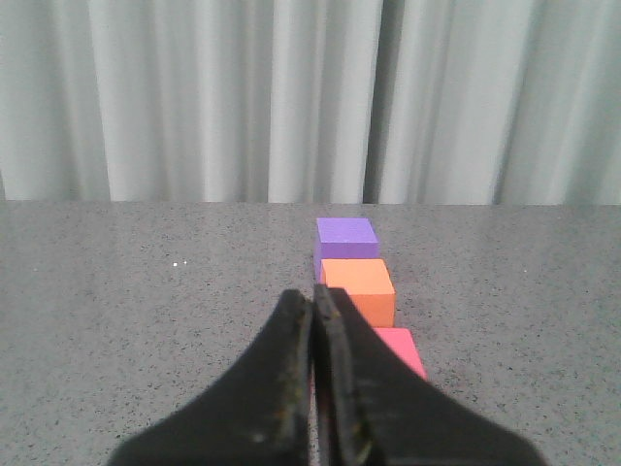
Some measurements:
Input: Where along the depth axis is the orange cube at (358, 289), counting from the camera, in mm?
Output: Depth: 412 mm.
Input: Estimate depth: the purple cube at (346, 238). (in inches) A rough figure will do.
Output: Around 20 in.
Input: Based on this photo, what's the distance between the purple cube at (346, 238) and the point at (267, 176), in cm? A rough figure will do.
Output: I get 27 cm.
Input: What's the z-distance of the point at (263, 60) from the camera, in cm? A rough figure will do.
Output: Maybe 66 cm.
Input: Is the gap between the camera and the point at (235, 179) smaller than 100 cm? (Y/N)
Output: Y
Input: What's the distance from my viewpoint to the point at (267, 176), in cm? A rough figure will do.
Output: Somewhere near 74 cm.
